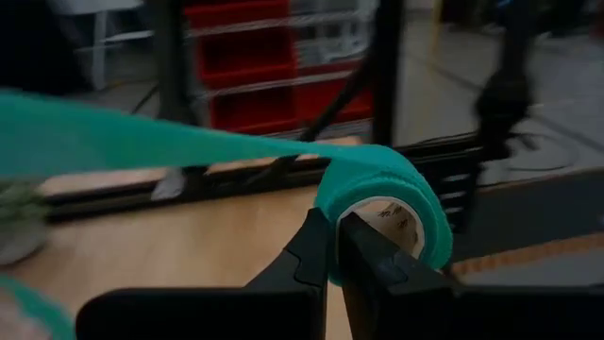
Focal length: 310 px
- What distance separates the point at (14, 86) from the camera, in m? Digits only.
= 3.38
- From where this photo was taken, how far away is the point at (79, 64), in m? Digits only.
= 3.85
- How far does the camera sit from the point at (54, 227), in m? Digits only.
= 0.56
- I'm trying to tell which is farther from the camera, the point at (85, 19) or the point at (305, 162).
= point at (85, 19)
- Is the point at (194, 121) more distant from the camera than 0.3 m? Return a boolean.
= True
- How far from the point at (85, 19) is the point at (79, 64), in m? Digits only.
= 0.59
